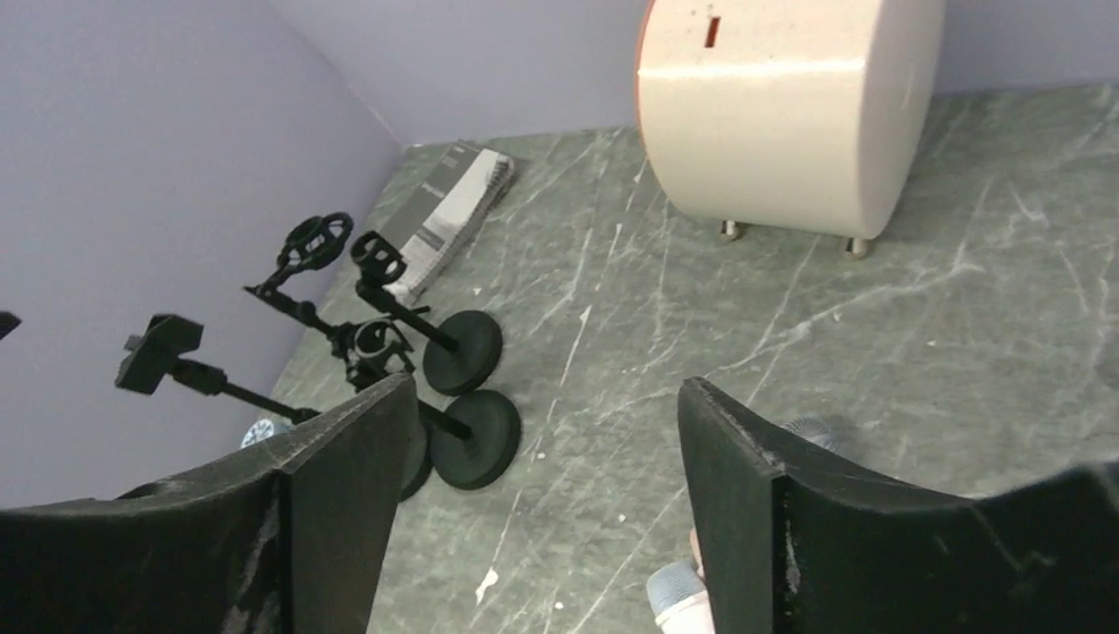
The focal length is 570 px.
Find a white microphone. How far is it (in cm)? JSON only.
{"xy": [677, 591], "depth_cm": 42.4}
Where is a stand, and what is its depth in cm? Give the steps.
Pixel: (463, 355)
Endpoints: (360, 277), (490, 373)
Apparent size = √((490 - 360)² + (373 - 277)²) = 162 px
Real size ≈ 18.3 cm
Depth = focal length · real size / apparent size = 570 · 18.3 / 162 = 64.4 cm
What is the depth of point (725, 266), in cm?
59.5
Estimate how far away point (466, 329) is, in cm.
70.8
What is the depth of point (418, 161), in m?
0.995
